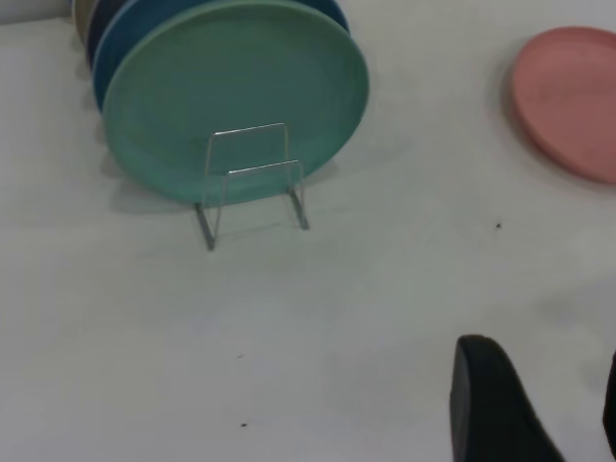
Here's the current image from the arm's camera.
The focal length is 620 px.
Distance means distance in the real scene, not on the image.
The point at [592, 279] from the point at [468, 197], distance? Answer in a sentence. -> I get 13.0 centimetres.
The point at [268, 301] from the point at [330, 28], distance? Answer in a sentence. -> I get 21.7 centimetres.
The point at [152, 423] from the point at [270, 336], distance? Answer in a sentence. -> I get 10.7 centimetres.
